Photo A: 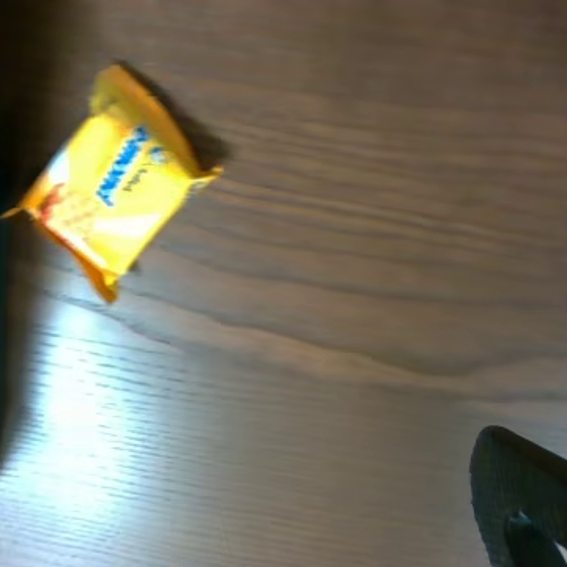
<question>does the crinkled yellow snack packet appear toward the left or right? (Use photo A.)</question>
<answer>left</answer>
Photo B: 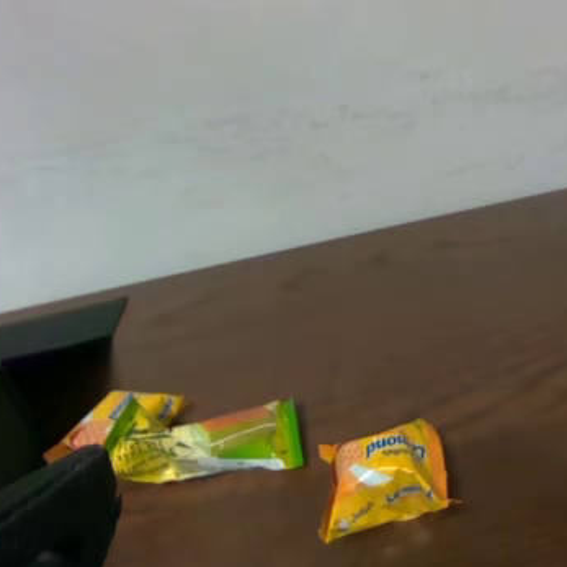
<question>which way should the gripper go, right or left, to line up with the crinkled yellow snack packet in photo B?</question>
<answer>right</answer>
